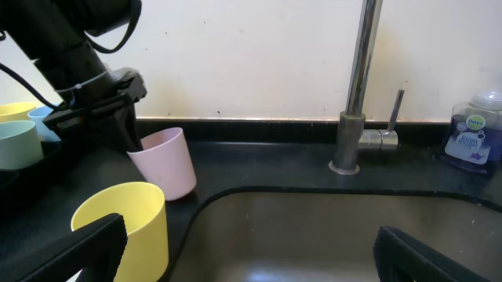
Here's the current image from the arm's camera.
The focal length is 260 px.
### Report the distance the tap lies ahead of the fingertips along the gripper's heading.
27.5cm more.

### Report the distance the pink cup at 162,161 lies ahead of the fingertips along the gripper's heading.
19.0cm more.

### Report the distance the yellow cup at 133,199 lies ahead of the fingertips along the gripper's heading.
13.9cm more.

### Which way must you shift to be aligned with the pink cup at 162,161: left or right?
It's left for the pink cup at 162,161.

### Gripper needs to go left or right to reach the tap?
From what I can see, right.

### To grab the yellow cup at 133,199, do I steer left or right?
I'm going with left.

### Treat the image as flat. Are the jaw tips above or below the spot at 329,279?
The jaw tips appear above the spot at 329,279 in the image.

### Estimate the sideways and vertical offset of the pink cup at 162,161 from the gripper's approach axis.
To center the pink cup at 162,161 on the tool axis, the gripper moves 10.9cm to the left and 8.9cm down.

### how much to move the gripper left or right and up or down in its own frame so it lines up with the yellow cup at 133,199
Move the gripper 12.6cm to the left and 10.4cm down.

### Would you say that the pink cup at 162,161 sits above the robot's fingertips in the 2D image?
Yes.

